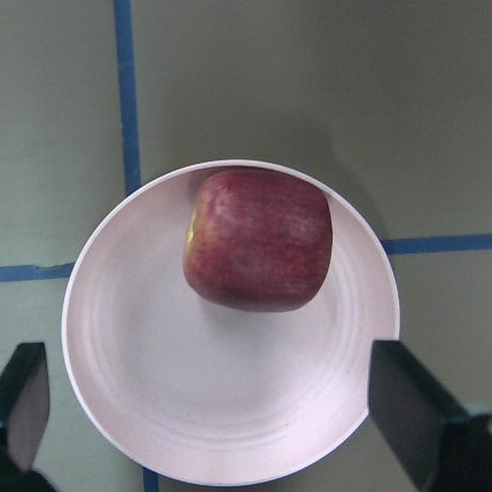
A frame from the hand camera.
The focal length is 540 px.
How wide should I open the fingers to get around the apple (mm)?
70mm
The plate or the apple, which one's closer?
the apple
